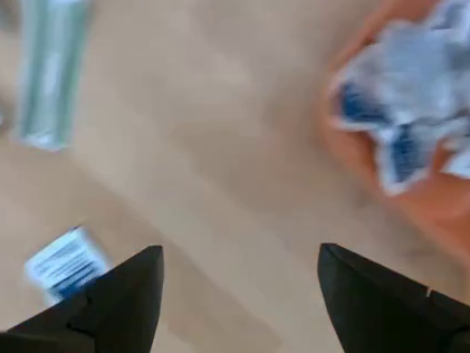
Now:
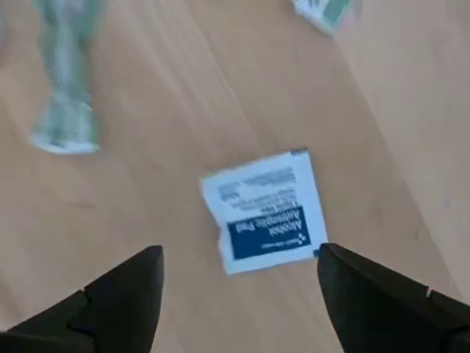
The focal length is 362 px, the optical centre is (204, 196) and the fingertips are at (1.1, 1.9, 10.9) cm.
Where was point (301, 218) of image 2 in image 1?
[94, 269]
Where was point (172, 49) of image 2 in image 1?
out of view
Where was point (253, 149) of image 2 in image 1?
[48, 235]
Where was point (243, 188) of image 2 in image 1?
[51, 262]
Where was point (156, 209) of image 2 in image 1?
[2, 292]
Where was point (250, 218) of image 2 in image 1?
[62, 279]
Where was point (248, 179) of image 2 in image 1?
[52, 255]
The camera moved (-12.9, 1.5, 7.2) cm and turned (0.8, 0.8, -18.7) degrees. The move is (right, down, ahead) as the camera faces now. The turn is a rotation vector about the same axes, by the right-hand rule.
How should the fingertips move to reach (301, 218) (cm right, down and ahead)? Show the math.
Same point in image 1: (94, 269)
Lens distortion: small
Corrected for the turn = (94, 269) rotated by (-0.8, -0.8, 18.7) degrees = (70, 234)
Shift in x = 70 - 301 = -231 px
Pixels from centre = 70 - 204 = -134 px
Depth = (focal length × move right - pixels from centre × move ahead) / shift = (362 × (-12.9) - (-134) × 7.2) / (-231) = (-4669.8 - (-964.8)) / (-231) = -3705 / (-231) = 16.0 cm
Right of the camera = (x - centre x) × depth / focal length = (301 - 204) × 16.0 / 362 = 4.3 cm
Down from the camera = (y - centre y) × depth / focal length = (218 - 196) × 16.0 / 362 = 1.0 cm
From the fingertips = (right, down, depth) - fingertips = (4.3, 1.0, 16.0) - (1.1, 1.9, 10.9) = (3.2, -0.9, 5.1) cm
If I closed now, would that point be between the fingertips? no
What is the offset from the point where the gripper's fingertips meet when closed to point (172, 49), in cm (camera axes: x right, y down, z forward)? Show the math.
Same point in image 1: out of view, so can't triangulate
Depth ≈ 15.3 cm
Right of the camera = (x - centre x) × depth / focal length = (172 - 204) × 15.3 / 362 = -1.4 cm
Down from the camera = (y - centre y) × depth / focal length = (49 - 196) × 15.3 / 362 = -6.2 cm
From the fingertips = (right, down, depth) - fingertips = (-1.4, -6.2, 15.3) - (1.1, 1.9, 10.9) = (-2.5, -8.1, 4.4) cm
If I closed now, would that point be between the fingertips? no
